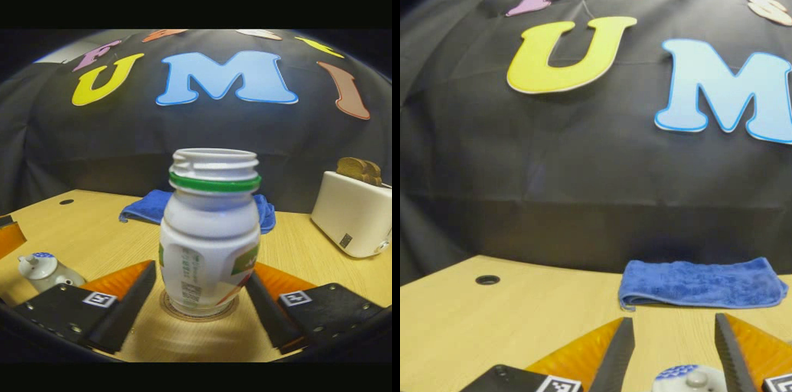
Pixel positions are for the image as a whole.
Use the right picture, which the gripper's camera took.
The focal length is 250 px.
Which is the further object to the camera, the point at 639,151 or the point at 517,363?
the point at 639,151

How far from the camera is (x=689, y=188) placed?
0.530 metres

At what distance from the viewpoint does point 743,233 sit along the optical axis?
0.505 metres

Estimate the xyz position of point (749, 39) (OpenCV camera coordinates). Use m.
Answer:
(0.410, -0.576, 0.487)

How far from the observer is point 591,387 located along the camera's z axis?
6.7 centimetres

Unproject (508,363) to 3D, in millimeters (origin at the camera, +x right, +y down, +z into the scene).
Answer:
(-137, 230, 227)

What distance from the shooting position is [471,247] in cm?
66.3

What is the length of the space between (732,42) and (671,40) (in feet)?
0.617

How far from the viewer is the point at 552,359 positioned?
0.291ft

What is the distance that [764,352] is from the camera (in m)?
0.067

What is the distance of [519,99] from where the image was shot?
23.22 inches

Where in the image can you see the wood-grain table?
[448, 323]

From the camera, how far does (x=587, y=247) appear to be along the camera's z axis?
0.589 m

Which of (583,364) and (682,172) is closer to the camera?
(583,364)

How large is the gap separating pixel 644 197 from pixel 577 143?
21.9 cm

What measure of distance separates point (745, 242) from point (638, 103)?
1.576ft

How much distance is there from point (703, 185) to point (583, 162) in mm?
289

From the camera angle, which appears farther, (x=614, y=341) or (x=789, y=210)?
(x=789, y=210)
